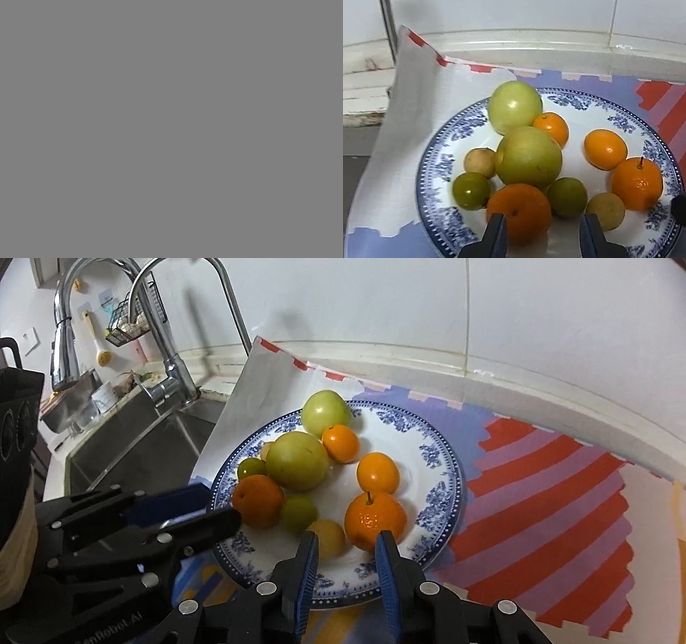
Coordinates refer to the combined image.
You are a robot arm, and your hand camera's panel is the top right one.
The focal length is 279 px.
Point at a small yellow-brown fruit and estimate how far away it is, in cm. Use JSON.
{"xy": [605, 211], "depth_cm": 18.7}
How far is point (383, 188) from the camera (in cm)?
19.9
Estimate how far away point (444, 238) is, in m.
0.171
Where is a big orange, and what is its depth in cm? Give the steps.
Location: (519, 211)
Edge pixels: (499, 190), (543, 235)
Size in pixels = √((543 − 499)² + (235 − 190)²) = 63 px
True size ≈ 4.0 cm
Distance = focal length × true size / size in pixels = 279 × 4.0 / 63 = 17.7 cm
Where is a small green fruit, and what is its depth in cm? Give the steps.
Location: (567, 196)
Edge pixels: (560, 178), (576, 217)
Size in pixels = √((576 − 560)² + (217 − 178)²) = 42 px
True size ≈ 2.9 cm
Distance = focal length × true size / size in pixels = 279 × 2.9 / 42 = 19.3 cm
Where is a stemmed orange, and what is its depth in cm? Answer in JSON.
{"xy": [637, 183], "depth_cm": 18.9}
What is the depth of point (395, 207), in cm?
19.5
